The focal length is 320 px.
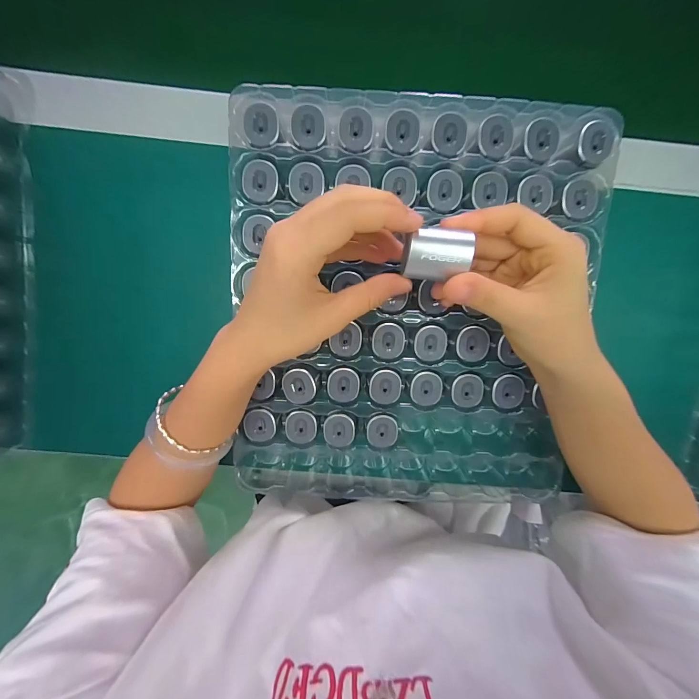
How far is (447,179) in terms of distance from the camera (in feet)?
0.80

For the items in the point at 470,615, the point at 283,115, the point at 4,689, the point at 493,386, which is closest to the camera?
the point at 4,689

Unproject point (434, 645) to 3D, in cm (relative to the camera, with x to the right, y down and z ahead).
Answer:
(5.2, 18.3, 19.6)

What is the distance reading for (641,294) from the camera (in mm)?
382

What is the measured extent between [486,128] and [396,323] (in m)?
0.16

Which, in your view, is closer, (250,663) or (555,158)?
(250,663)

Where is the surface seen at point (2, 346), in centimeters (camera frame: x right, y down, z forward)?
(-30.2, -0.2, 27.7)

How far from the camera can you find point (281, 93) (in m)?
0.23

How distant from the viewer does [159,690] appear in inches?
6.04

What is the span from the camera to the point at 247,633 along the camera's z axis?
0.606ft

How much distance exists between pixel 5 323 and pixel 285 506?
0.965 ft

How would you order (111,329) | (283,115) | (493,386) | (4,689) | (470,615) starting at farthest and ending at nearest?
(111,329) → (493,386) → (283,115) → (470,615) → (4,689)

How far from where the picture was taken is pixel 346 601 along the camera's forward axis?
0.21 metres

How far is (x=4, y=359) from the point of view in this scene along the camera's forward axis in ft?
0.93

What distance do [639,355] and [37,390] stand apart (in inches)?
26.06

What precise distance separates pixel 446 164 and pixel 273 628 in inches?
13.15

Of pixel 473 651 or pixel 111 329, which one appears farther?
pixel 111 329

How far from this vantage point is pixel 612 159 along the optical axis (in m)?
0.24

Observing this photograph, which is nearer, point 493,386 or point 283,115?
point 283,115

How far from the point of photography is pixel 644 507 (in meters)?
0.25

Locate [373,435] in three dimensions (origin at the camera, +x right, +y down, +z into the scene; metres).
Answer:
(0.021, 0.075, 0.279)

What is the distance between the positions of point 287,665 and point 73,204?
41.9 cm

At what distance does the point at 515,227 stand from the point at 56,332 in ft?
1.39
